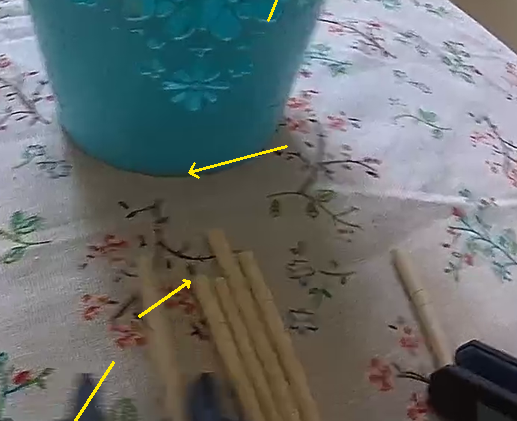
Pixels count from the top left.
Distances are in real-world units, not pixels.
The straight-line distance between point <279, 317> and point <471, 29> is 313 mm.
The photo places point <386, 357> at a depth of 145 mm.
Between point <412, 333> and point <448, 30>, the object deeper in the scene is point <448, 30>.
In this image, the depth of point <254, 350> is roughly 136 mm.
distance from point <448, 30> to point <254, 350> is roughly 299 mm
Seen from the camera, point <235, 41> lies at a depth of 130 mm.
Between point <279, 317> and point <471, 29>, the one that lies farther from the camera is point <471, 29>.
